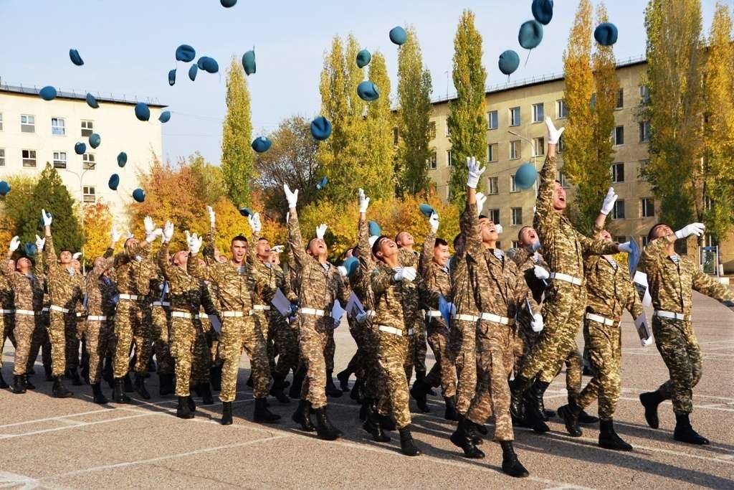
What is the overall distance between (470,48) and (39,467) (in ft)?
149

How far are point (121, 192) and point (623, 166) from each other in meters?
37.2

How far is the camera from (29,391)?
12.8 metres

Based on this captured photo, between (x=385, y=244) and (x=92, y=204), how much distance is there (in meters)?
58.9

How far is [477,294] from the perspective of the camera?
25.5 ft

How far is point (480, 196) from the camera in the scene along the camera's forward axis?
8.57 m

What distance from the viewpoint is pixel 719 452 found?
746 cm

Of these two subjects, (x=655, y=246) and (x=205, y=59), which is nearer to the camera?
(x=655, y=246)

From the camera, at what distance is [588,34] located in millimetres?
48781

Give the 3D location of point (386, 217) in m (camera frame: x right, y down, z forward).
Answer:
(1.05, -1.49, 46.88)

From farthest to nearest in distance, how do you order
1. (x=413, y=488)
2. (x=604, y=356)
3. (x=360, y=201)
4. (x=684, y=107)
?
(x=684, y=107) → (x=360, y=201) → (x=604, y=356) → (x=413, y=488)

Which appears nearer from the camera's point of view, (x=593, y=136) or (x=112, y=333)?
(x=112, y=333)

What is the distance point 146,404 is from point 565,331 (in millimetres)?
5705

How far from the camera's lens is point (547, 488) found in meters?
6.41

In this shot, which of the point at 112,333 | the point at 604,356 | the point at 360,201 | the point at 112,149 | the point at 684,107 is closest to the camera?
the point at 604,356

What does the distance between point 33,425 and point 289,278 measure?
3.62m

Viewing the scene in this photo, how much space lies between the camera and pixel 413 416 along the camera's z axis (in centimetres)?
966

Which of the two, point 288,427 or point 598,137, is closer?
point 288,427

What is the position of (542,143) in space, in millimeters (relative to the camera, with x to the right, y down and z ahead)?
(12552, -7290, 63000)

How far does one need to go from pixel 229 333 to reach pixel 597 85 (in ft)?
138

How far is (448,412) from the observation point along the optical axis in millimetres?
9406

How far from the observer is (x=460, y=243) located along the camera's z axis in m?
8.14

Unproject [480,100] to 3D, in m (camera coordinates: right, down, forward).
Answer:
(6.57, -8.33, 50.88)
